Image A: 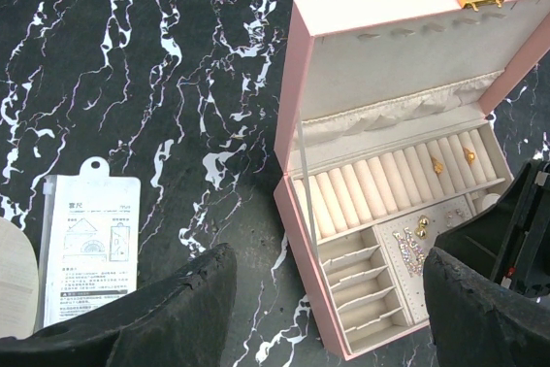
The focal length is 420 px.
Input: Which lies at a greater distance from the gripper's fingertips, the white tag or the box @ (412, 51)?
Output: the white tag
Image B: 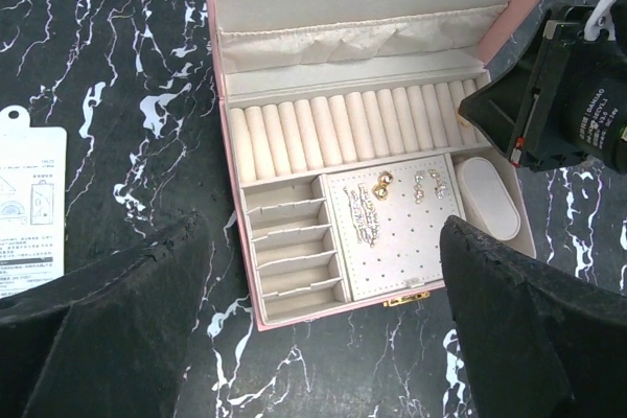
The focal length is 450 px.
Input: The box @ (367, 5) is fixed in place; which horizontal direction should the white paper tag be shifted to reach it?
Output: right
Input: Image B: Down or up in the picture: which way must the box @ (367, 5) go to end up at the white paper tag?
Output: down
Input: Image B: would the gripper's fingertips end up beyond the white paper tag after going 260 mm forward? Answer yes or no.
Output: yes
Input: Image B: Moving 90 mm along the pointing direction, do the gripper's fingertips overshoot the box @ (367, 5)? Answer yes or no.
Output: no
